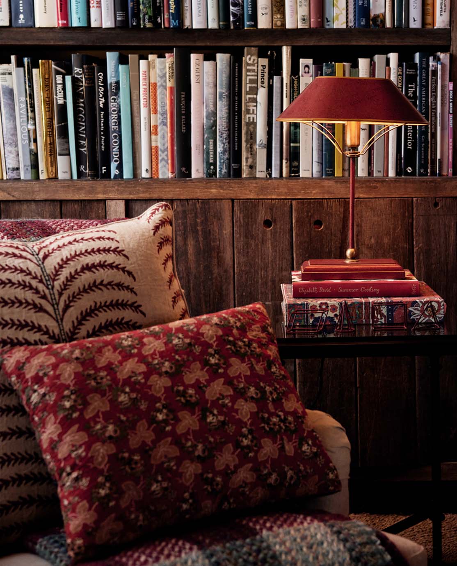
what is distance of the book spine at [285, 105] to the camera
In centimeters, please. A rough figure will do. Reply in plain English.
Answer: The distance between the lens and the book spine at [285, 105] is 216cm.
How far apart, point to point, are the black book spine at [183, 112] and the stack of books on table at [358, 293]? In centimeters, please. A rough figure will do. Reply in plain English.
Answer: Measured in 3D, the distance from the black book spine at [183, 112] to the stack of books on table at [358, 293] is 59cm.
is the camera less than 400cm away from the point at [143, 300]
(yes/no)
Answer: yes
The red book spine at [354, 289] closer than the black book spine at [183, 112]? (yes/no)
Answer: yes
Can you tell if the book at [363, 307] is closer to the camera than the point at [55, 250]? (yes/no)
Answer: no
